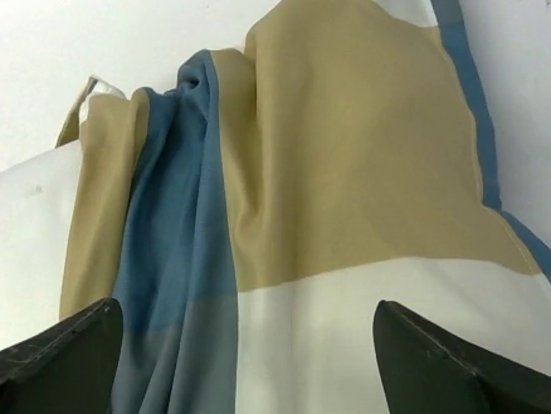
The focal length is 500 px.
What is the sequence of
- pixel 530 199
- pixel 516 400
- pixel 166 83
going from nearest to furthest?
pixel 516 400
pixel 530 199
pixel 166 83

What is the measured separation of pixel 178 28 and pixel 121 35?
70 millimetres

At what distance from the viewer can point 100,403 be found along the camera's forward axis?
12.0 cm

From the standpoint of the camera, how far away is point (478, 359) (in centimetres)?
9.0

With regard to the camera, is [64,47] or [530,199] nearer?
[530,199]

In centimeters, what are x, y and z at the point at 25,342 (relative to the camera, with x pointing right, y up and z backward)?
(-5.3, -2.9, -9.6)

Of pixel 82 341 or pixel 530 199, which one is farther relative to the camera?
pixel 530 199

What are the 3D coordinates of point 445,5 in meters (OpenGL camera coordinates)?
(0.120, 0.141, -0.352)

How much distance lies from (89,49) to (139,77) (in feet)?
0.265

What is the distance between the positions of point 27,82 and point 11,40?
6.7cm

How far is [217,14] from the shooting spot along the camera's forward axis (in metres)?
0.453

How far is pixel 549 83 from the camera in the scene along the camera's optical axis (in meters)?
0.340

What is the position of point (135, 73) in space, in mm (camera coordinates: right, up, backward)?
(-141, 132, -479)

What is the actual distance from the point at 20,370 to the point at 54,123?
0.487m

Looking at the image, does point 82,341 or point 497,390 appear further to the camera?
point 82,341

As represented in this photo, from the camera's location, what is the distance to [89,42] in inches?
20.12

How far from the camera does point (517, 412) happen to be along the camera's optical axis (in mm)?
65

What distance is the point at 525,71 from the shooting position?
346 mm

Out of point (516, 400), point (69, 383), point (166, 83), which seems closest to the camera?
point (516, 400)

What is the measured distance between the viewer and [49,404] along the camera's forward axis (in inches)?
3.55

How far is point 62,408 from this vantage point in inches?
3.78

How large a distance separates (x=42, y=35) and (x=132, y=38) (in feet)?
0.449

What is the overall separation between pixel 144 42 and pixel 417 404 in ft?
1.512
